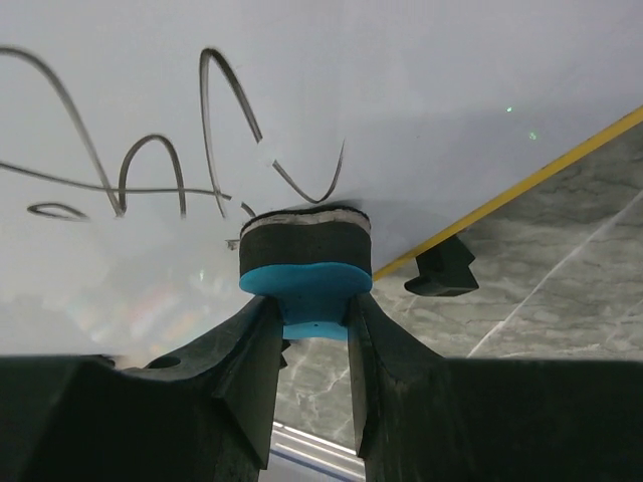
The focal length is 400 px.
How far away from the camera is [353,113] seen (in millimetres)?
107

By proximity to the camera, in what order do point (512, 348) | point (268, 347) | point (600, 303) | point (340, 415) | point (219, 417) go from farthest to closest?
point (340, 415) > point (512, 348) > point (600, 303) > point (268, 347) > point (219, 417)

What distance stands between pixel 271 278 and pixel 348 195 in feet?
0.115

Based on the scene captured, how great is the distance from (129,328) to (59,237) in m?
0.058

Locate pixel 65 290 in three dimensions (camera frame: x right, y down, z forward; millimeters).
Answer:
(-112, 22, 165)

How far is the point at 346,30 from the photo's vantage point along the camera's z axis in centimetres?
9.3

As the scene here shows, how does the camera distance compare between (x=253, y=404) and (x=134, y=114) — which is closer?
(x=253, y=404)

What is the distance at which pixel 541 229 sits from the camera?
155 millimetres

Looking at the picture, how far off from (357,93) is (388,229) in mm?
49

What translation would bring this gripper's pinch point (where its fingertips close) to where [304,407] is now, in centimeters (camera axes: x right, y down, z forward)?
(-1.5, 12.2, 18.0)

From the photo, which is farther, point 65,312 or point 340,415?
point 340,415

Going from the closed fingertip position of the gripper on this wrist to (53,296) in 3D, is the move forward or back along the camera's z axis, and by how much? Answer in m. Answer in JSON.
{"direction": "forward", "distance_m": 0.020}

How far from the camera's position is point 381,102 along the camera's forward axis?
0.105 m

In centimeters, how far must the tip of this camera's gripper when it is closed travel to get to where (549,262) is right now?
9.8

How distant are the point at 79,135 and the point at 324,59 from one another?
0.249ft

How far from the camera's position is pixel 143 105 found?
0.354ft

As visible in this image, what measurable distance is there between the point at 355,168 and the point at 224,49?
4.7 cm

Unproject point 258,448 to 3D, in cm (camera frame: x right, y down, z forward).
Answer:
(-1.7, 4.9, 9.2)

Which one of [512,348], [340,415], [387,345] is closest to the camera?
[387,345]

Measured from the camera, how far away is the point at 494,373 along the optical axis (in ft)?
0.109

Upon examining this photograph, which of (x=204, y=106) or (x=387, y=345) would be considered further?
(x=204, y=106)

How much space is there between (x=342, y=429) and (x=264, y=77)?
30.3 centimetres

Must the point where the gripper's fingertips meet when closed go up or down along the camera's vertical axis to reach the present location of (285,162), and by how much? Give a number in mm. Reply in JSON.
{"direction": "up", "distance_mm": 41}

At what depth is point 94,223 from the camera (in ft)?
0.456

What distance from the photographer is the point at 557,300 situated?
6.78 inches

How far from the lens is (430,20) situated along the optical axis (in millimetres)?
92

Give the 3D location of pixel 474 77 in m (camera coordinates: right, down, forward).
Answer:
(0.037, -0.041, 0.100)
